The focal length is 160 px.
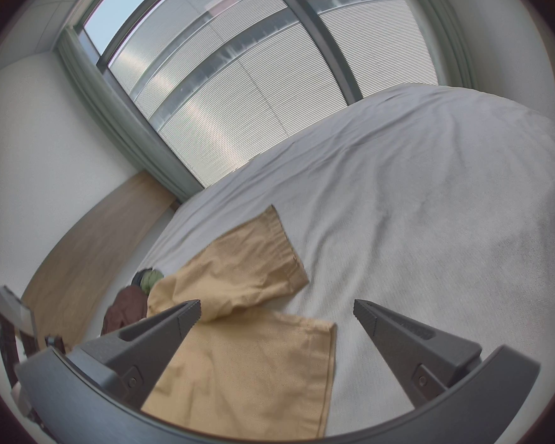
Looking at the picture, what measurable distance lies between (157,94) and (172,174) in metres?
0.665

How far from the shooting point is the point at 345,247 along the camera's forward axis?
21.2 cm

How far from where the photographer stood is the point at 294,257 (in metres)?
0.240

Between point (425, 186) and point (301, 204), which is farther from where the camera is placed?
point (301, 204)

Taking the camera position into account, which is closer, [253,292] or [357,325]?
[357,325]

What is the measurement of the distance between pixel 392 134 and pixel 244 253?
464mm

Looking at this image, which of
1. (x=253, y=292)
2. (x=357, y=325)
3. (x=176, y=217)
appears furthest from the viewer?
(x=176, y=217)

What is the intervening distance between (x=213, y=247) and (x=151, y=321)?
1.208 ft

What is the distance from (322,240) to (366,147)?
0.290 metres

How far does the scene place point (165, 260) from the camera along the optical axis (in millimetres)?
586

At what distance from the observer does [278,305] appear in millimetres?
205

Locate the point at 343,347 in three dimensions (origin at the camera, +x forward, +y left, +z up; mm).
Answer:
(130, -65, -124)

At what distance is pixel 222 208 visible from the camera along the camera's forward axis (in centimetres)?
61.6

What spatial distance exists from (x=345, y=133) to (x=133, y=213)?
4.415ft

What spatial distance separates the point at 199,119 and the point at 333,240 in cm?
127.5

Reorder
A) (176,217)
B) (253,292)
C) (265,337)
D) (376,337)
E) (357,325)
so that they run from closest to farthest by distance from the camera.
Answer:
(376,337) < (357,325) < (265,337) < (253,292) < (176,217)

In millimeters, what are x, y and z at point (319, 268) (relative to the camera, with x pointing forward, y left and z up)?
(212, -57, -62)

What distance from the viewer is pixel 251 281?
0.813ft

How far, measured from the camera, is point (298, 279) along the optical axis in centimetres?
21.4

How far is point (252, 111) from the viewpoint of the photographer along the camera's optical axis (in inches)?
38.92

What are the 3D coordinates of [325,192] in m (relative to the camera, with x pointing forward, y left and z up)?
(0.327, -0.098, 0.061)

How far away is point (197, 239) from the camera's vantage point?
540 mm
